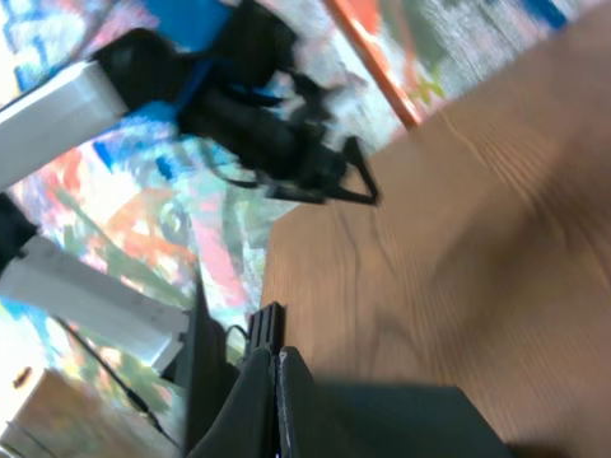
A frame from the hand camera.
Query: Between the spot at column 320, row 297 and the spot at column 40, row 222, what's the distance?
1: 44.7 centimetres
2: 312.3 centimetres
3: 85.5 centimetres
4: 163.4 centimetres
Result: 3
Query: Say the depth of the spot at column 110, row 412.
1: 65.9 centimetres
2: 99.6 centimetres
3: 150.6 centimetres
4: 43.6 centimetres
Result: 3
Query: How far does the camera sit from the spot at column 40, row 222?
1: 53.1 centimetres
2: 106.3 centimetres
Result: 2
Query: Of the spot at column 122, row 146 and the spot at column 287, row 297, is the latter farther from the camera?
1: Yes
2: No
Result: 2
